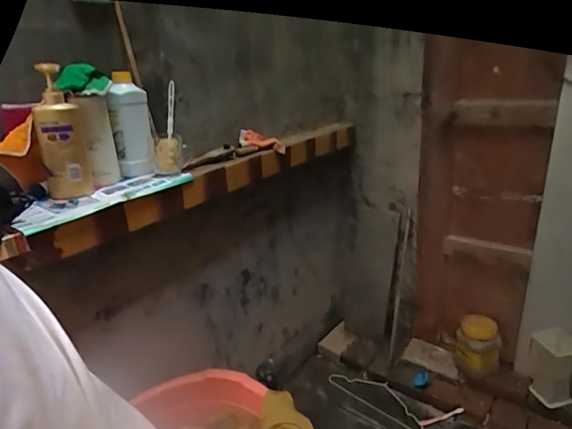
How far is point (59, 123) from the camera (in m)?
0.832
